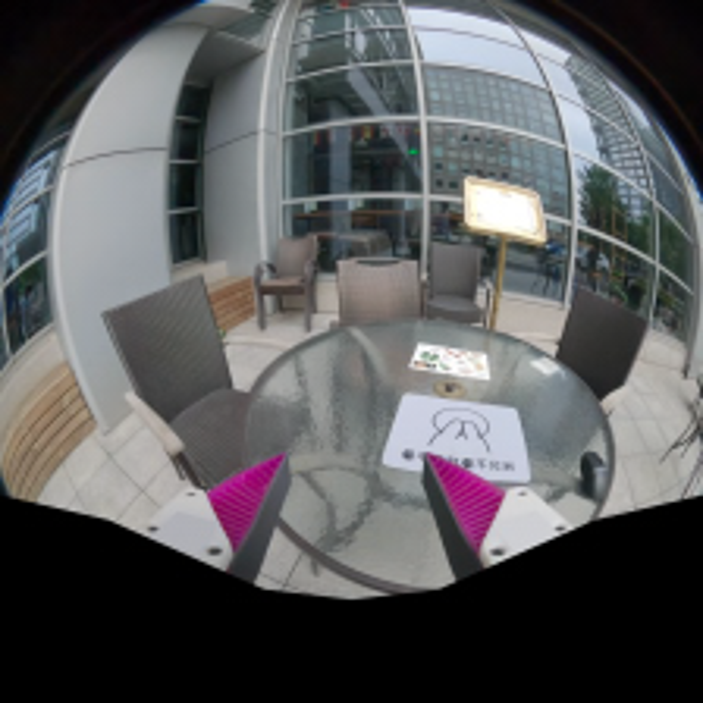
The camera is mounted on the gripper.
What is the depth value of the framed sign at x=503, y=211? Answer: 104.8 cm
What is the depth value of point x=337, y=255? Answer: 346.1 cm
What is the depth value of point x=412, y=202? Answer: 278.2 cm
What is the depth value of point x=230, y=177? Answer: 276.4 cm
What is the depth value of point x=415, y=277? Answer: 160.1 cm
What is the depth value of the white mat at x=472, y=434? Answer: 46.8 cm
